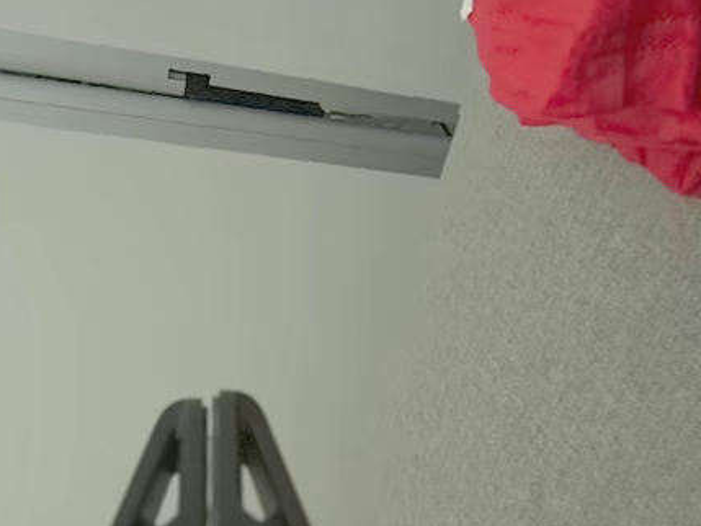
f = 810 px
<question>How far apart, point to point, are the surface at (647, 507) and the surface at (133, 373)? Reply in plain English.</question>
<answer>It comes to 50 cm.</answer>
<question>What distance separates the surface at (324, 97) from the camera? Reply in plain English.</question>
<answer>The surface at (324, 97) sits about 58 cm away.</answer>
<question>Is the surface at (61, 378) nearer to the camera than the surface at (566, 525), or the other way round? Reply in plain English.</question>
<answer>Should be the surface at (566, 525).</answer>
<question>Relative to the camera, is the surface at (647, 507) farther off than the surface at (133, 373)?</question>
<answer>No.</answer>
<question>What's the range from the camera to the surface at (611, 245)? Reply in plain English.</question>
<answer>The surface at (611, 245) sits about 26 cm away.</answer>
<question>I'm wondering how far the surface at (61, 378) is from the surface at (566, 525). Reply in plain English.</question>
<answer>They're about 49 cm apart.</answer>
